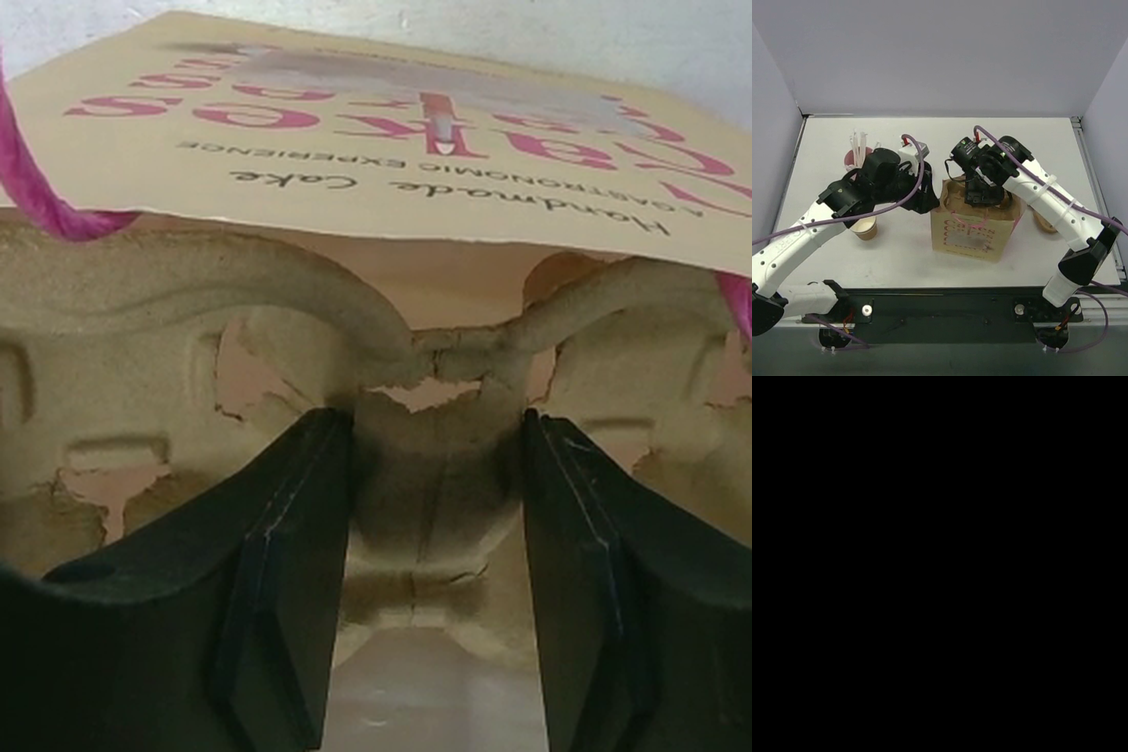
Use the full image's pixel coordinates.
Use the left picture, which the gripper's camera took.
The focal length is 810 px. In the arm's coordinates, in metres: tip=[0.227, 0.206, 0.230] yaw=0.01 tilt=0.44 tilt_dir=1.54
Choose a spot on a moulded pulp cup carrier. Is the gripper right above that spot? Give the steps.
Moulded pulp cup carrier: pixel (97, 324)
Spot straight below the gripper: (422, 381)
Error right in the image ≈ -0.043 m
Error up in the image ≈ 0.029 m
Image right, in the arm's axes = (cos(yaw), sin(yaw)) = (cos(0.01), sin(0.01)) = (1.000, 0.010)
Image up, in the arm's axes = (-sin(yaw), cos(yaw)) = (-0.010, 1.000)
Move = error right × image right + error up × image up = -0.043 × (1.000, 0.010) + 0.029 × (-0.010, 1.000) = (-0.043, 0.029) m
Target = tip + move = (0.227, 0.206) + (-0.043, 0.029) = (0.184, 0.235) m
Length of the move = √((-0.043)² + 0.029²) = 0.052 m
Lined up (within 0.02 m)? 0.052 ≥ 0.02, so no
